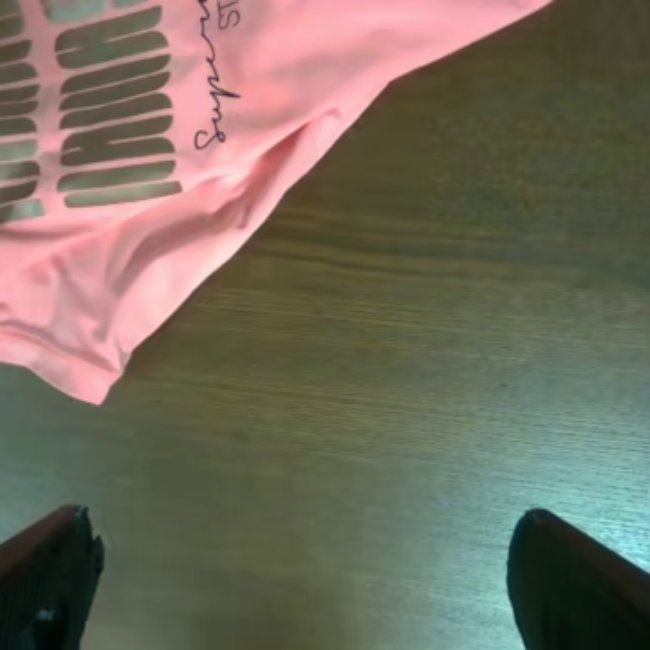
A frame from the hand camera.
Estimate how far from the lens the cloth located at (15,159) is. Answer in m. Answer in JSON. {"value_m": 0.303}
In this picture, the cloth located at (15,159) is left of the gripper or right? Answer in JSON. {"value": "left"}
